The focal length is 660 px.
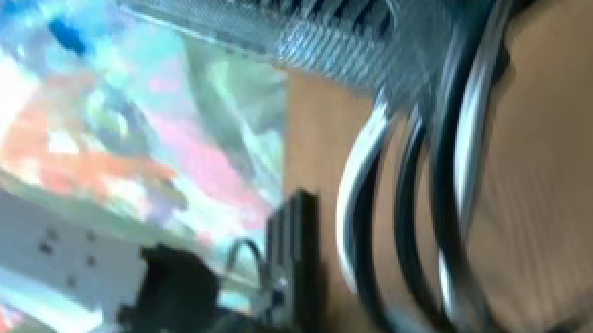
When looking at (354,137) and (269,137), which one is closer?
(354,137)

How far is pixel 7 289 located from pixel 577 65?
0.407m

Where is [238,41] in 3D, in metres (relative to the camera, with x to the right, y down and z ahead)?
(-0.011, -0.025, 0.134)

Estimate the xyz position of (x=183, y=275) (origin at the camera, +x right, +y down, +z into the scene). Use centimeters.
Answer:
(-8.0, 8.0, 51.9)

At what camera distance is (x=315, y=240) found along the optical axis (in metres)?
0.666

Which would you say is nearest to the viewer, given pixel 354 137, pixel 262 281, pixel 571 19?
pixel 571 19

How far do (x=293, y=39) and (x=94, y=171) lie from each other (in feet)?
3.710

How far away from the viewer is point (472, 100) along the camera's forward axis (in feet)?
0.346

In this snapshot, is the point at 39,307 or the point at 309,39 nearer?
the point at 309,39

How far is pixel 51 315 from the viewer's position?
1.532 ft

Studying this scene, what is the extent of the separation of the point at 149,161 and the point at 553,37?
832mm

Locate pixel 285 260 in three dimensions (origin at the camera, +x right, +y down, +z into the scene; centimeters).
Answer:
(-0.7, 9.0, 64.9)

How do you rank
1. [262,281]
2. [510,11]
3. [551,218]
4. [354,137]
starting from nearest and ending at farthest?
[510,11], [551,218], [262,281], [354,137]

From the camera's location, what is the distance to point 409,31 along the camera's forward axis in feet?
0.370

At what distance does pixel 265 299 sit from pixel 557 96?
1.063 feet

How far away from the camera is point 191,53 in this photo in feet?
3.450

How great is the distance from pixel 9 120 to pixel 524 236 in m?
0.946

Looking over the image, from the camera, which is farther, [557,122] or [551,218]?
[557,122]

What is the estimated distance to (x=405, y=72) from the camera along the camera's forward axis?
11.3 centimetres

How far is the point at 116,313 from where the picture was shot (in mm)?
481

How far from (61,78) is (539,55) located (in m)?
0.802

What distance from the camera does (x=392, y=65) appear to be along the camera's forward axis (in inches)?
4.51

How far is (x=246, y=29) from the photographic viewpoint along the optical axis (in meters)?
0.132
